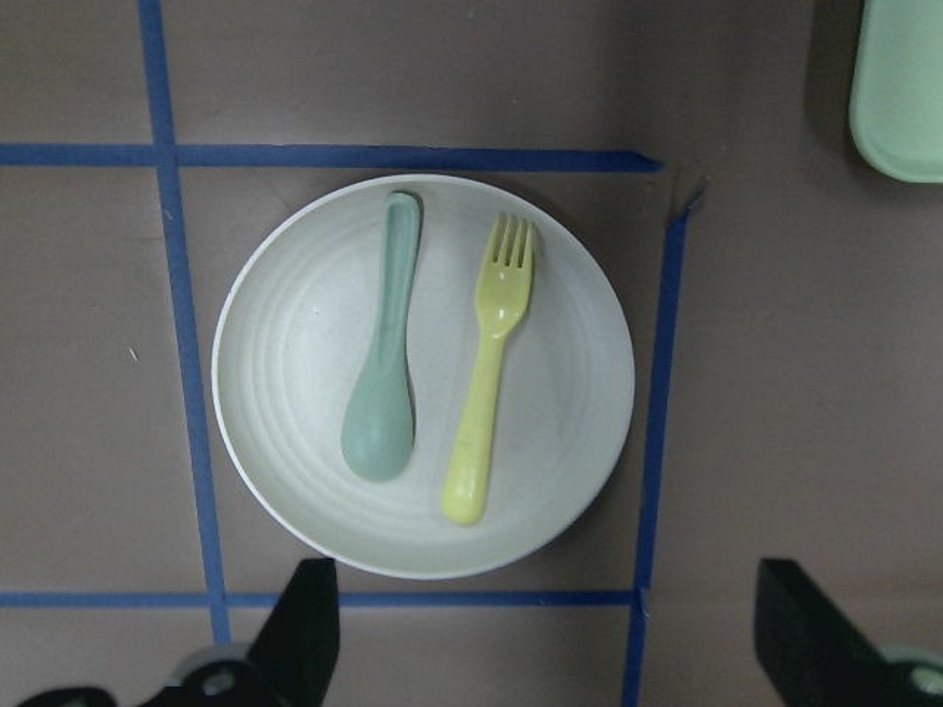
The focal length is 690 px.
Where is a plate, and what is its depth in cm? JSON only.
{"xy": [296, 320], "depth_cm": 34.2}
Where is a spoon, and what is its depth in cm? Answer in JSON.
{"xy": [377, 430], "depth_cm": 36.1}
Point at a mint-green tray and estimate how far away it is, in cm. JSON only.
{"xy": [895, 111], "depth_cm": 32.4}
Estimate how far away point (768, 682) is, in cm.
42.6
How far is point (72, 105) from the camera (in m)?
0.312
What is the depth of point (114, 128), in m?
0.316
